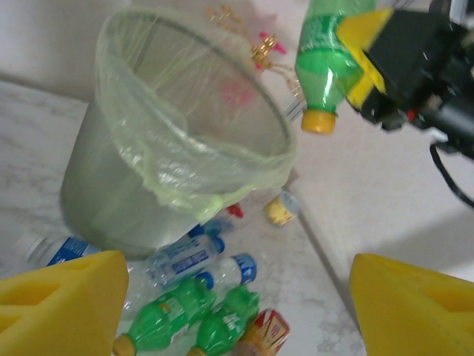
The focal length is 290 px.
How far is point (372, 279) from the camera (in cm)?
8.0
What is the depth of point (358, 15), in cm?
23.7
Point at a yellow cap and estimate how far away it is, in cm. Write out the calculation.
Position in the image: (320, 122)
Edges: (303, 118), (335, 124)
Apparent span = sqrt((335 - 303)^2 + (124 - 118)^2) = 33 px
Physical span: about 2.9 cm
Depth = focal length * physical span / apparent span = 290 * 2.9 / 33 = 25.5 cm
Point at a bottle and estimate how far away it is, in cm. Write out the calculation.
Position in the image: (165, 319)
Edges: (150, 303), (176, 339)
Apparent span = sqrt((176 - 150)^2 + (339 - 303)^2) = 44 px
Physical span: about 5.7 cm
Depth = focal length * physical span / apparent span = 290 * 5.7 / 44 = 37.6 cm
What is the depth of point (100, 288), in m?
0.079
